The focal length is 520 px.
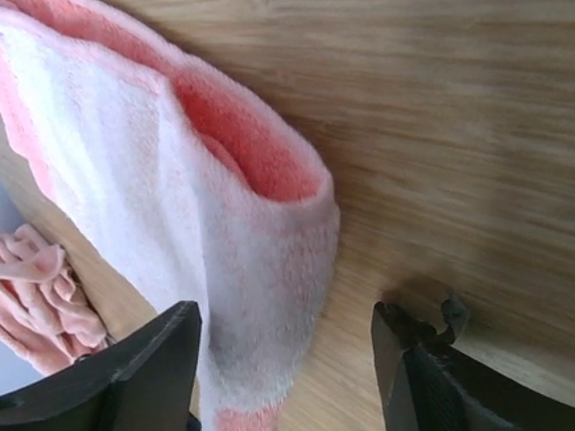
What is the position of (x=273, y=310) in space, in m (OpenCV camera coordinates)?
(-0.004, 0.026, 0.139)

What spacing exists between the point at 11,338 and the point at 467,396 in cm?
66.8

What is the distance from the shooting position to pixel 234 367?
0.148 metres

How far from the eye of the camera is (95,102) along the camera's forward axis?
7.42 inches

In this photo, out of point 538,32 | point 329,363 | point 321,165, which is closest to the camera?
point 538,32

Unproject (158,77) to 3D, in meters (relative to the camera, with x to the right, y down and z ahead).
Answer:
(-0.037, -0.040, 0.151)

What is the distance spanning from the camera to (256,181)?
140 mm

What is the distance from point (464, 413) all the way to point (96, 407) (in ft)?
0.175

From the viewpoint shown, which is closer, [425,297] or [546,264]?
[546,264]

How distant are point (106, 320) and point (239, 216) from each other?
1.684ft

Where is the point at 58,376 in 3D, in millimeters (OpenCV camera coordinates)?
(-40, 28, 89)

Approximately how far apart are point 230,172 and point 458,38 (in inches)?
2.58

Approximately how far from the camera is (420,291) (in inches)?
5.21

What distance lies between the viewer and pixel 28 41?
211 mm

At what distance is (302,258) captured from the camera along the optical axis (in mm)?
131

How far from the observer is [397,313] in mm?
133

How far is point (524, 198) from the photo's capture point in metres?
0.095

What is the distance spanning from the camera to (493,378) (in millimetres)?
88

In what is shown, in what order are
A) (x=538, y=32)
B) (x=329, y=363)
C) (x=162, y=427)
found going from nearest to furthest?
(x=538, y=32) < (x=162, y=427) < (x=329, y=363)

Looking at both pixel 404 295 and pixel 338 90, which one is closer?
pixel 338 90

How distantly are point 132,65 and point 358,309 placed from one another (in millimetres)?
102

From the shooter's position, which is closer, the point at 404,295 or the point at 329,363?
the point at 404,295

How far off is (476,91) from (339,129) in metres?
0.038
